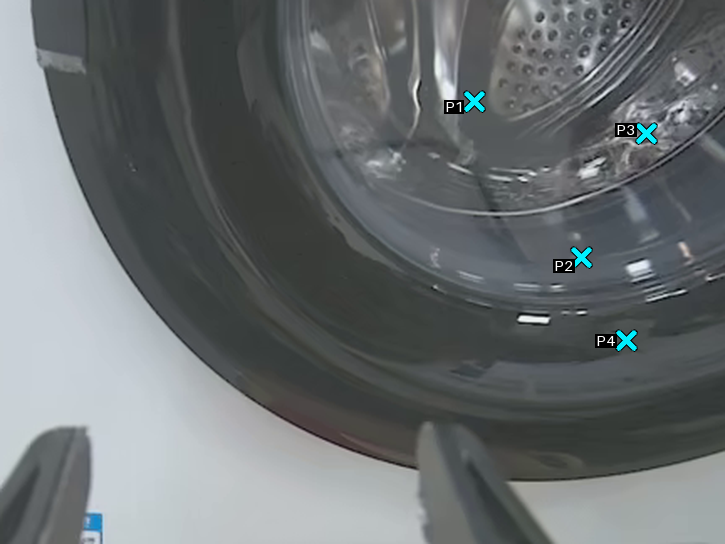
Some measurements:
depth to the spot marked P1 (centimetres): 43
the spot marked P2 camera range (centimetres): 44
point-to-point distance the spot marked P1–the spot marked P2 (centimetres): 10
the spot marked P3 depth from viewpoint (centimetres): 45
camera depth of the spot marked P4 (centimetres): 44
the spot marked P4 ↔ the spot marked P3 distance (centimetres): 11
